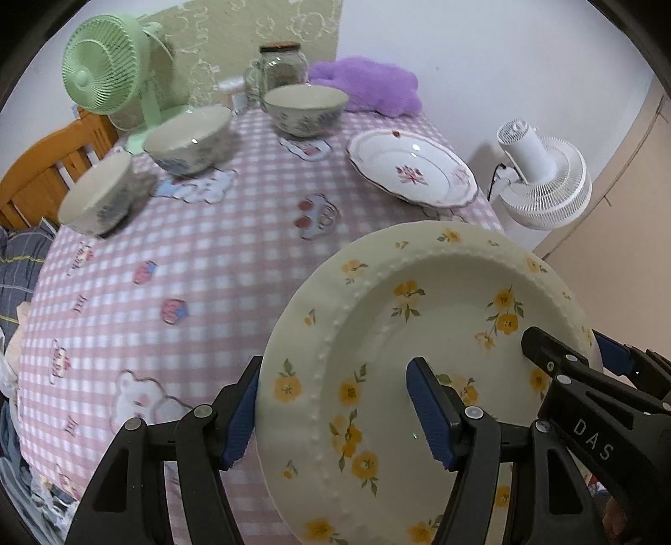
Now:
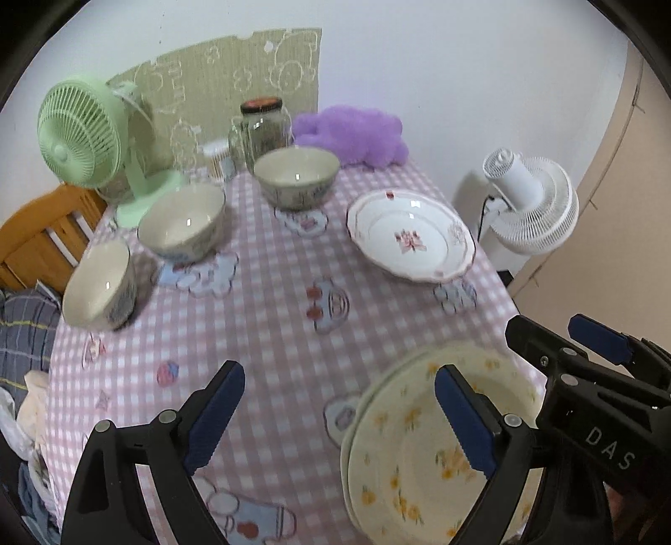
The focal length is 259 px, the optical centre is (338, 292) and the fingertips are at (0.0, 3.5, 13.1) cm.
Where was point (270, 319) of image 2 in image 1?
[257, 225]
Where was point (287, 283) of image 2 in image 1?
[280, 196]
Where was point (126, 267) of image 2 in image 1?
[125, 170]
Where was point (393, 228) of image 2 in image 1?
[396, 163]
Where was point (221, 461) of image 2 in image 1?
[176, 364]
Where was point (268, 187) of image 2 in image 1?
[274, 111]
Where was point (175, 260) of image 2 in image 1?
[175, 172]
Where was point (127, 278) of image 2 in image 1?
[124, 181]
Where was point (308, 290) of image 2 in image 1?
[300, 203]
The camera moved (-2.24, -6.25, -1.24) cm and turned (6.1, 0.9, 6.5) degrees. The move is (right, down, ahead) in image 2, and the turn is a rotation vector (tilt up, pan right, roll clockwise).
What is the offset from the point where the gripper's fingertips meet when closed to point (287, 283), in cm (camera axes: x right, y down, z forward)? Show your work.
Match in image 1: (280, 196)
Lens distortion: too large to triangulate
Depth ≈ 29.7 cm
Right of the camera = (x - centre x) · depth / focal length = (287 - 338) · 29.7 / 259 = -5.8 cm
Down from the camera = (y - centre y) · depth / focal length = (283 - 292) · 29.7 / 259 = -1.0 cm
From the fingertips = (right, down, depth) - fingertips = (-5.8, -1.0, 29.7) - (0.0, 3.5, 13.1) = (-5.8, -4.5, 16.6) cm
Between the fingers? no
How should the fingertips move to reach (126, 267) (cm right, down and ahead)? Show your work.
Match in image 1: (125, 170)
Lens distortion: too large to triangulate
Depth ≈ 21.0 cm
Right of the camera ≈ -23.0 cm
Down from the camera ≈ -2.8 cm
From the fingertips = (right, down, depth) - fingertips = (-23.0, -2.8, 21.0) - (0.0, 3.5, 13.1) = (-23.0, -6.3, 7.9) cm
Between the fingers? no
